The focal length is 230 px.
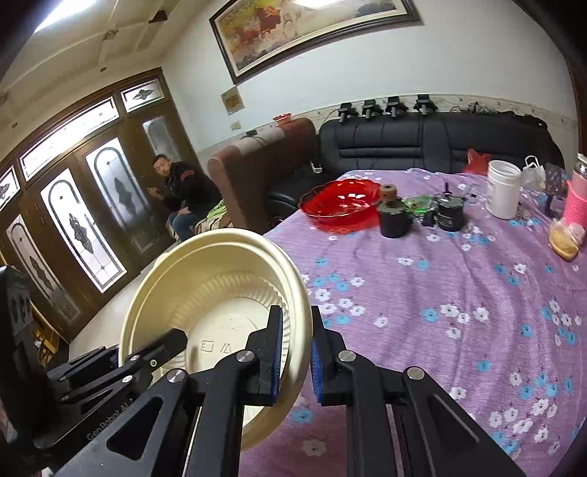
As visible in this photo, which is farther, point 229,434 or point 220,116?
point 220,116

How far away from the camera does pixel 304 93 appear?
157.2 centimetres

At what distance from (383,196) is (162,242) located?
3.117m

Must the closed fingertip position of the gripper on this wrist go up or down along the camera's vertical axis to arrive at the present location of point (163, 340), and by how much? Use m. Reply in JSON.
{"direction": "down", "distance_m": 0.024}

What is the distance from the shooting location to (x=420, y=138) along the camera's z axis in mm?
1076

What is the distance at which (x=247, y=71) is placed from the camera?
1668mm

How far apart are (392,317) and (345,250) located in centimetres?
16.9

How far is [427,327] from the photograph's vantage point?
23.5 centimetres

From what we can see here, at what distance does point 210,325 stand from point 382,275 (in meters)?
0.266

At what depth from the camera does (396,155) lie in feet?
4.022

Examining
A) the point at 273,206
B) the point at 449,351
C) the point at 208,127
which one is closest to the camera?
the point at 449,351

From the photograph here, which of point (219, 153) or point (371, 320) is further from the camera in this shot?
point (219, 153)

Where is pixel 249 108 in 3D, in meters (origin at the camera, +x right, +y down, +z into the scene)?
(-0.428, -1.524, 1.993)

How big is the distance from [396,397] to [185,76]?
3.468 metres

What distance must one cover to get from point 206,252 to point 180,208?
2.220 metres

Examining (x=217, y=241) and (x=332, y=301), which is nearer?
(x=217, y=241)

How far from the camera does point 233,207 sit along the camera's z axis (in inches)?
56.66

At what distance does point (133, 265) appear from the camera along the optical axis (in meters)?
2.489

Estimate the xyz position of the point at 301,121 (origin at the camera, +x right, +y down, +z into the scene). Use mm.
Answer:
(92, -1094, 1647)

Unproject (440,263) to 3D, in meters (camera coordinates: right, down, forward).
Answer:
(0.239, 0.016, 0.301)

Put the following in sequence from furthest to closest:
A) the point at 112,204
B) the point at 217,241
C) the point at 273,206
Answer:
the point at 112,204 > the point at 273,206 > the point at 217,241

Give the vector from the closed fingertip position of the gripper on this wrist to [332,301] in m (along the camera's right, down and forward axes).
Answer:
(0.061, 0.035, 0.196)

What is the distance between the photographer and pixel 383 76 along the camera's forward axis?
1.114 meters

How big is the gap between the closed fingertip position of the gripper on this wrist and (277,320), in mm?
31

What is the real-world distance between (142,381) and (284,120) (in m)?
1.855

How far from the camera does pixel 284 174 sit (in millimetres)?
1580

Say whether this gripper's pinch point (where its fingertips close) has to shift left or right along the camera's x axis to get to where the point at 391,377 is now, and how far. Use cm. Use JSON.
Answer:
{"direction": "right", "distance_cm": 3.5}
